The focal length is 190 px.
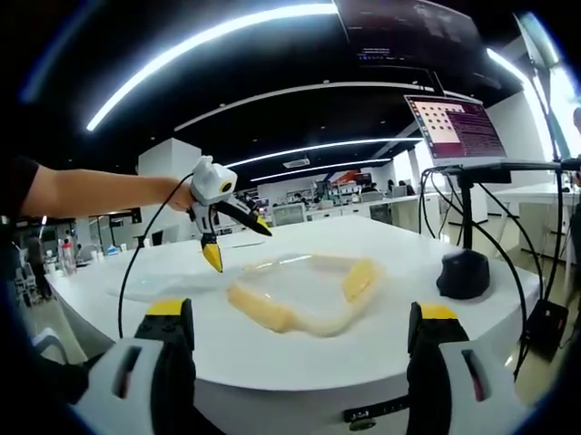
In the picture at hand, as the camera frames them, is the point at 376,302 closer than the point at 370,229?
Yes

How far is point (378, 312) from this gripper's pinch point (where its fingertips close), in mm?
72

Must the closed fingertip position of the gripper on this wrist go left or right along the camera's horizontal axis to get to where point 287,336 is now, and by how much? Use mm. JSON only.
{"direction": "left", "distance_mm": 23}

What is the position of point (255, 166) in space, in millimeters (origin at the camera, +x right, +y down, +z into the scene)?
(-1262, -1550, 5146)

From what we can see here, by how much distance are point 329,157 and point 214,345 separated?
18.732 ft

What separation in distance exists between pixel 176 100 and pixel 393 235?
10.263 feet

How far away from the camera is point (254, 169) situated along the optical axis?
5171 millimetres

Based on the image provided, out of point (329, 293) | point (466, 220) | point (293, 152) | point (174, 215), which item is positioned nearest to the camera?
point (329, 293)

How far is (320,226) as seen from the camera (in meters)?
0.937

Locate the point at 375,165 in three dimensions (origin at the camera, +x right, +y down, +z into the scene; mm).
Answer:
(2192, -1644, 5170)

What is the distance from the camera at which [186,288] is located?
0.287 meters

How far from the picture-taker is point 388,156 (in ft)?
16.761

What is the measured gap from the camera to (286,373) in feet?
0.322

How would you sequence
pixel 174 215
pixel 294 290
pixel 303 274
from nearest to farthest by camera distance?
pixel 294 290 → pixel 303 274 → pixel 174 215

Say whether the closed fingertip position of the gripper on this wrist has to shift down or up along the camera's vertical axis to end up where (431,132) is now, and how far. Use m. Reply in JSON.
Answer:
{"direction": "up", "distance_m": 0.294}

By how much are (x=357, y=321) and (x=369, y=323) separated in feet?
0.039

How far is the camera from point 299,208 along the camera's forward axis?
2425 millimetres

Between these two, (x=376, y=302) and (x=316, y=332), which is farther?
(x=376, y=302)

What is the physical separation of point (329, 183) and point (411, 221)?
2785 millimetres

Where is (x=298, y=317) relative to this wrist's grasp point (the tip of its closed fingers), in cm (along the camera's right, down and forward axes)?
(-1.3, 3.4, 3.4)

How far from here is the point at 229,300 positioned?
22.9 cm

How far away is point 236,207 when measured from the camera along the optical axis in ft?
1.251

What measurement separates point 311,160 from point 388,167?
2.306 metres

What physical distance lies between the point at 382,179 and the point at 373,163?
0.549 metres

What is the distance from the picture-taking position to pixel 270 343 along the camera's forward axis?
13.5cm

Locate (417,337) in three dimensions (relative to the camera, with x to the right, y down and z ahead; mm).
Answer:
(57, 57, 68)

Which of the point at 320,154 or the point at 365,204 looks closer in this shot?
the point at 365,204
